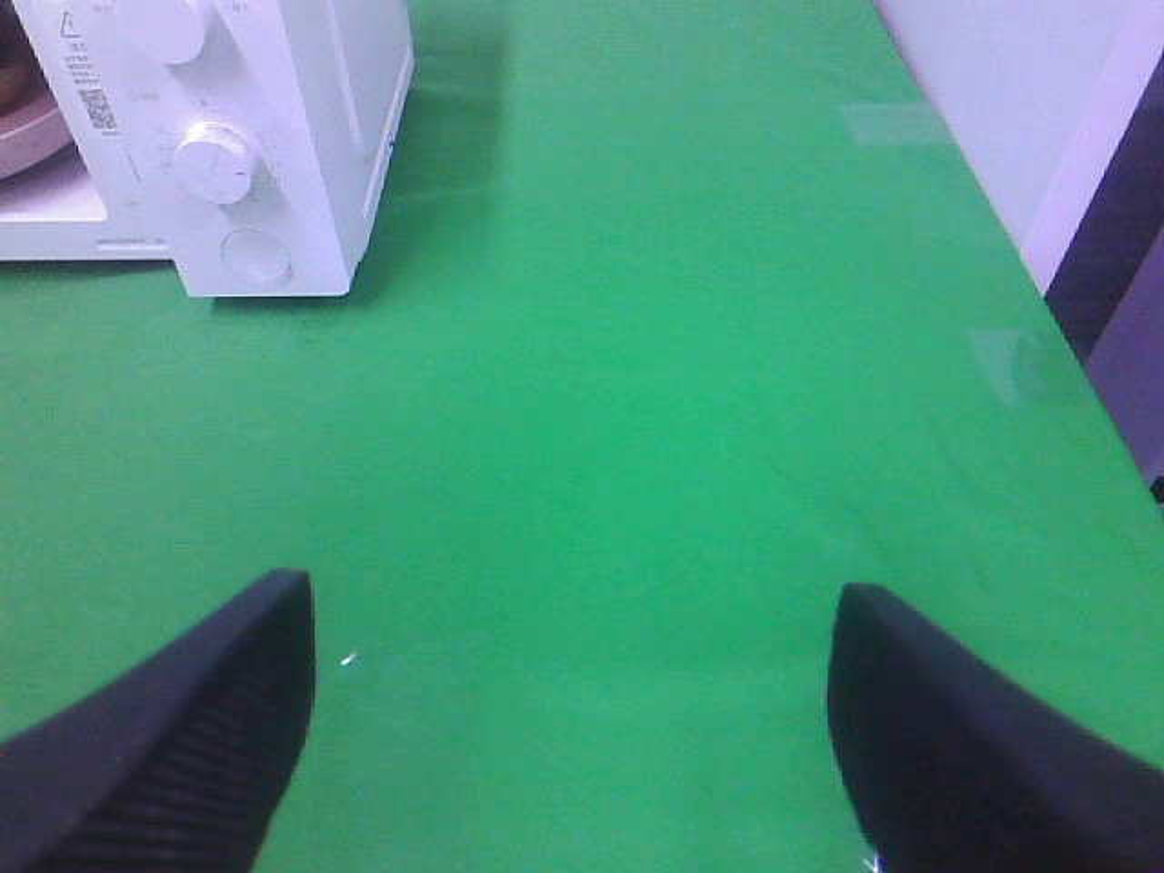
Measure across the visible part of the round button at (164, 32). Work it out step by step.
True size ≈ 3.5 cm
Opposite edges: (122, 32), (206, 32)
Size in pixels = 206 − 122 = 84 px
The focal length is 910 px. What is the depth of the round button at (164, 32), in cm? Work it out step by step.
Distance = focal length × true size / size in pixels = 910 × 3.5 / 84 = 37.9 cm
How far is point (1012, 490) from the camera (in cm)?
45.2
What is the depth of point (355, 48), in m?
0.523
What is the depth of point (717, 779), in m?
0.358
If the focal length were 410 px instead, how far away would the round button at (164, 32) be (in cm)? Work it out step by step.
Distance = focal length × true size / size in pixels = 410 × 3.5 / 84 = 17.1 cm
